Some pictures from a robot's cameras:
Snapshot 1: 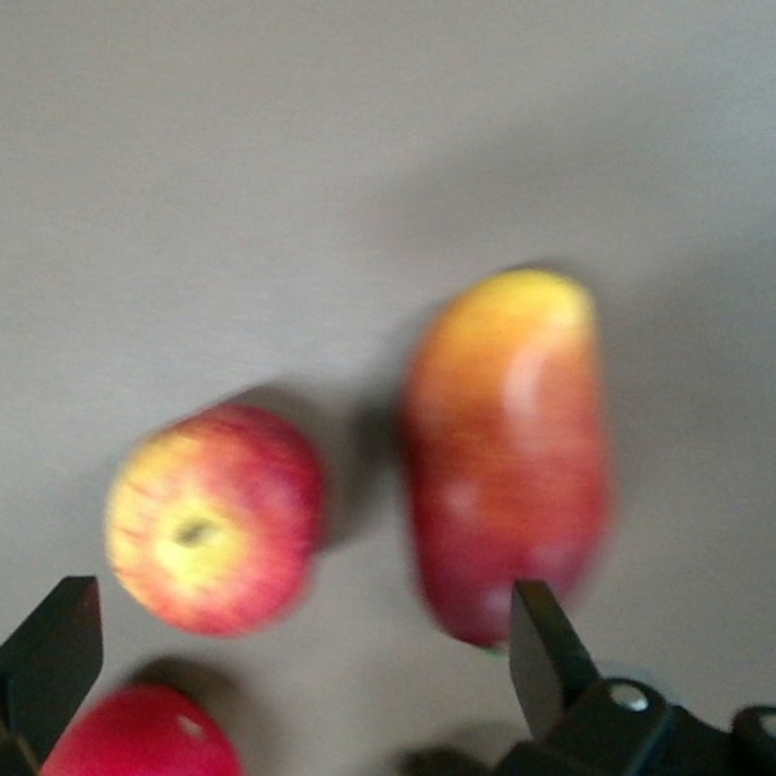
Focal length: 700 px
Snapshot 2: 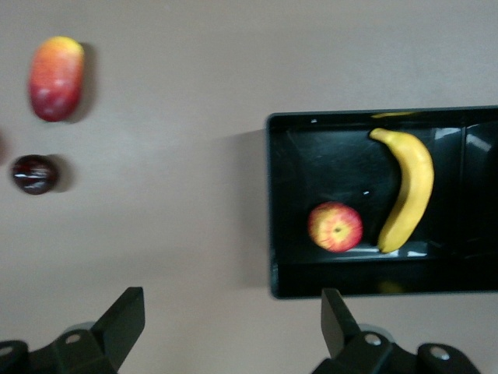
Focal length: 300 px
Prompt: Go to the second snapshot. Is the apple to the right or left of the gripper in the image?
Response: right

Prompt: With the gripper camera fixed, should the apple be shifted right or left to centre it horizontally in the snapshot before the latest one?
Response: right

